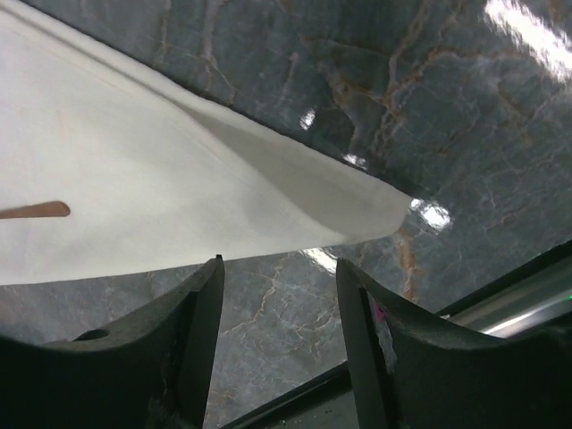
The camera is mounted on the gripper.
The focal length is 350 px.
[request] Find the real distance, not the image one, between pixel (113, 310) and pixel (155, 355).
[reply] 26.9 centimetres
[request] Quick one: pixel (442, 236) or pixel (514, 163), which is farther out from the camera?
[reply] Pixel (442, 236)
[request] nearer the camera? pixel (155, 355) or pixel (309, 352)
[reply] Pixel (155, 355)
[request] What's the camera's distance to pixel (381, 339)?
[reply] 8.2 centimetres
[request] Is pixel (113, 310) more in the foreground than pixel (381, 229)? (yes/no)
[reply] No
